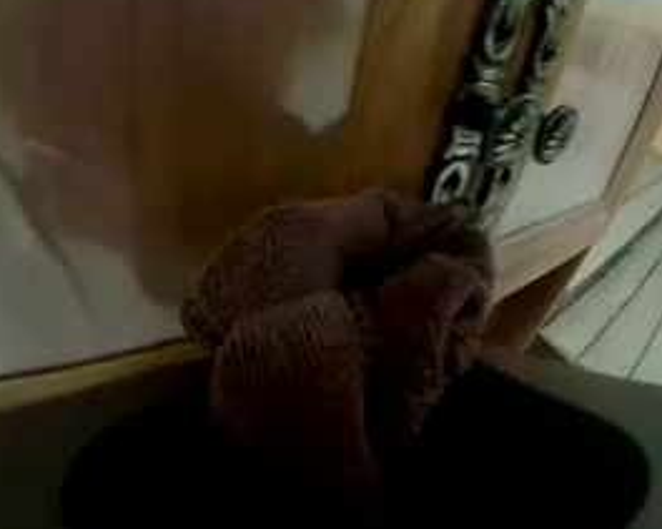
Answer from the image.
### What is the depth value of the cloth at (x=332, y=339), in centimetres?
Seen from the camera, the cloth at (x=332, y=339) lies at a depth of 8.1 cm.

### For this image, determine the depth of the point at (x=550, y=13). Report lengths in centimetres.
The point at (x=550, y=13) has a depth from the camera of 8.7 cm.

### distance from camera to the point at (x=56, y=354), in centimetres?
The point at (x=56, y=354) has a depth from the camera of 11.8 cm.

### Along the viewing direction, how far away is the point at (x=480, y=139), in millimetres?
The point at (x=480, y=139) has a depth from the camera of 105 mm.

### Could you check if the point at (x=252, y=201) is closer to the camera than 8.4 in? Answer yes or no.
yes

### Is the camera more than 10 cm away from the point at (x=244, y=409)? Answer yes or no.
no

